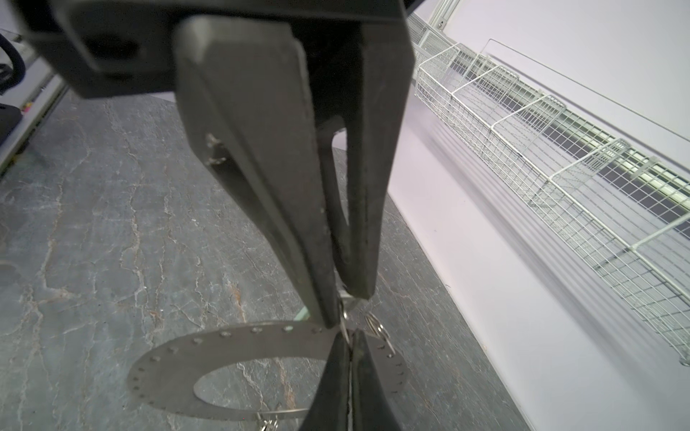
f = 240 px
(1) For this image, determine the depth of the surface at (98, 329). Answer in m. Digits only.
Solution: 0.243
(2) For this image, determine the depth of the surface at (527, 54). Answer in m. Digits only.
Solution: 0.493
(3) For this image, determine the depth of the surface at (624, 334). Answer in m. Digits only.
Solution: 0.366
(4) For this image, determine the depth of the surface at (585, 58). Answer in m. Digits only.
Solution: 0.421
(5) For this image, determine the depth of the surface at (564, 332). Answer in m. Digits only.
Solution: 0.418
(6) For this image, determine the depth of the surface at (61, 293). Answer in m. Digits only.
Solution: 0.248
